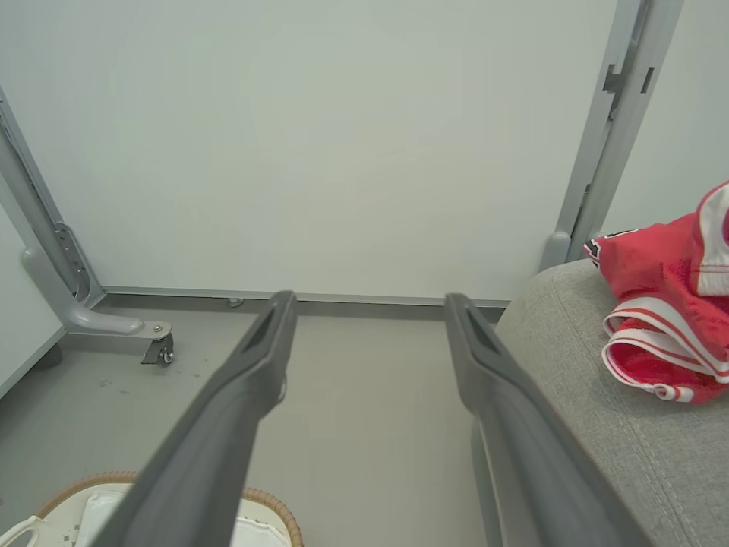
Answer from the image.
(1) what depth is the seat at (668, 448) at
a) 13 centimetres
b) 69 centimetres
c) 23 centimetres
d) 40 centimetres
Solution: c
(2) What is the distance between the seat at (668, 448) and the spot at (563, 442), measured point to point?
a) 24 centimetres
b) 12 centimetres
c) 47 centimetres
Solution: a
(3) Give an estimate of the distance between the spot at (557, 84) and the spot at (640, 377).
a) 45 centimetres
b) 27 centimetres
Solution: a
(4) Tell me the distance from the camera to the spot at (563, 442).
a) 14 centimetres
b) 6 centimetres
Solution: b
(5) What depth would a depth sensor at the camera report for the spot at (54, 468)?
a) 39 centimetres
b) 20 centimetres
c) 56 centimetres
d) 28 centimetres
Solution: c
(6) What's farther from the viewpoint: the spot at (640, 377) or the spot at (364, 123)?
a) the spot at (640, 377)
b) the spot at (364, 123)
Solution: b
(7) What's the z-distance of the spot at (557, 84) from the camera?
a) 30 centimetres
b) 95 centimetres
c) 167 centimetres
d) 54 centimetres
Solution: d
